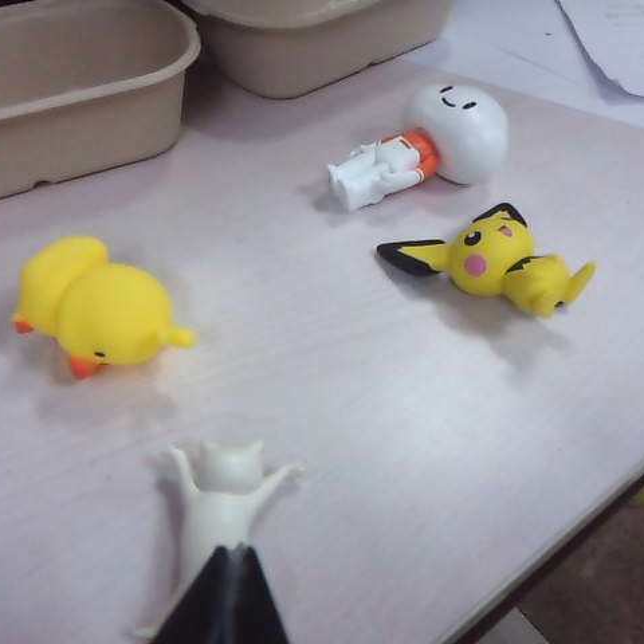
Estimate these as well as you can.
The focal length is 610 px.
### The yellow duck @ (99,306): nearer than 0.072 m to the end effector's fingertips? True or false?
false

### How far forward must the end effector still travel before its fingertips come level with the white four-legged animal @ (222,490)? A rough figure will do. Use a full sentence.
The white four-legged animal @ (222,490) lies ahead of the gripper tips, along the gripper axis, by 0.06 m.

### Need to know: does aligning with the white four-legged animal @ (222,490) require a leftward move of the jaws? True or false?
true

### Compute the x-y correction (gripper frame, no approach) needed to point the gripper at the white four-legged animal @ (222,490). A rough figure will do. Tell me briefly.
You'd move 0.01 m left and 0.04 m down.

